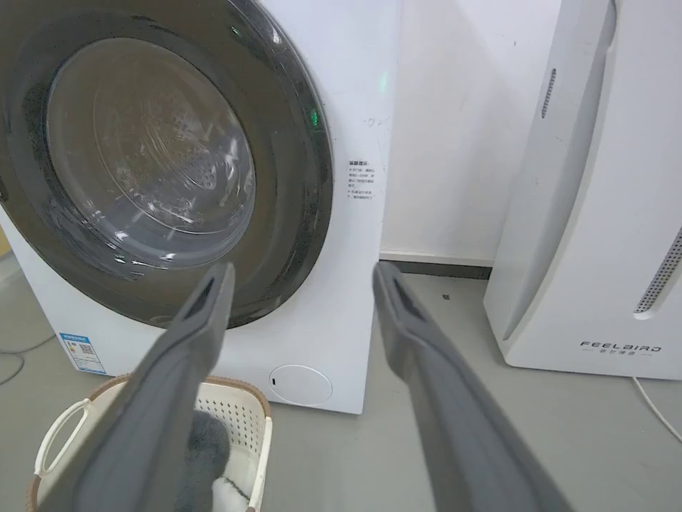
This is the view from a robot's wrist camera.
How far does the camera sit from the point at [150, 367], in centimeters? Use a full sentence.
The distance between the lens and the point at [150, 367] is 7.1 centimeters.
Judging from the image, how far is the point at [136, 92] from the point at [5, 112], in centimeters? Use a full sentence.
The segment joining the point at [136, 92] and the point at [5, 112] has a length of 16.8 centimeters.
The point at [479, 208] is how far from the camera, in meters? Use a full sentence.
Along the camera's viewing axis, the point at [479, 208] is 0.943 meters out.
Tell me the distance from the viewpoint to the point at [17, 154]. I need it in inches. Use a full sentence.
From the lens, the point at [17, 154] is about 16.2 inches away.
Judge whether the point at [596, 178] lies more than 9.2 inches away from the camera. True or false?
True
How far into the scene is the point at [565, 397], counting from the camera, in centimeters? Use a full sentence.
From the viewpoint of this photo, the point at [565, 397] is 72.9 centimeters away.
